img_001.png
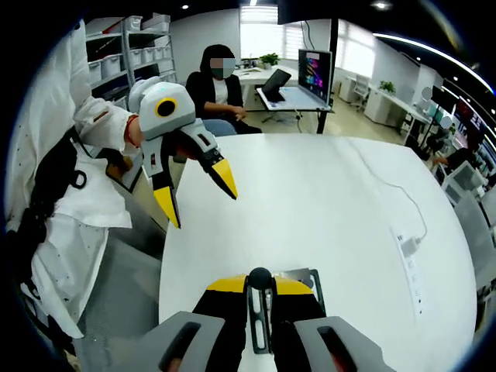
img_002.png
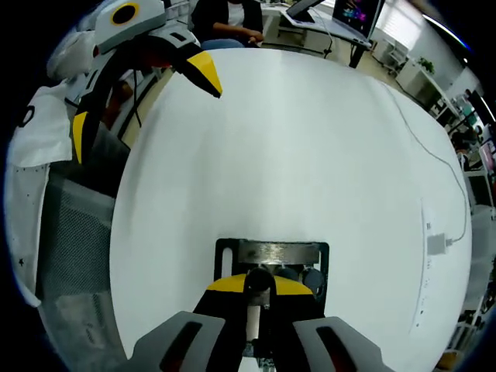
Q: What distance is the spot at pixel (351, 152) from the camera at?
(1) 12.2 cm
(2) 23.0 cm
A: 2
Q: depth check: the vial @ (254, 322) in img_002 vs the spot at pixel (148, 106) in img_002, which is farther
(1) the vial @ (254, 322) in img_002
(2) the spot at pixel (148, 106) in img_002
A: 2
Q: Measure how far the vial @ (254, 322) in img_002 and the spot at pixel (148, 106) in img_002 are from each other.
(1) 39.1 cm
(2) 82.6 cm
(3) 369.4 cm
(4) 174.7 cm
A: 4
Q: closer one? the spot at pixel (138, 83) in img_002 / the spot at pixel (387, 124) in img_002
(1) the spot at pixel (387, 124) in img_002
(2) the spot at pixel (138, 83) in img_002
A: 1
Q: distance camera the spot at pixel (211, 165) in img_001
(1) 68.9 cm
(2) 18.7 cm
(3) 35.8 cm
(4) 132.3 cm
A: 2
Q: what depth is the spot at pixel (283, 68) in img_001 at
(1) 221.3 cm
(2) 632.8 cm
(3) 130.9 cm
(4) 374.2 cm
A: 1
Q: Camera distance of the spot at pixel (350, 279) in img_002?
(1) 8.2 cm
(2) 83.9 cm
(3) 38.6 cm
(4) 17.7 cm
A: 4
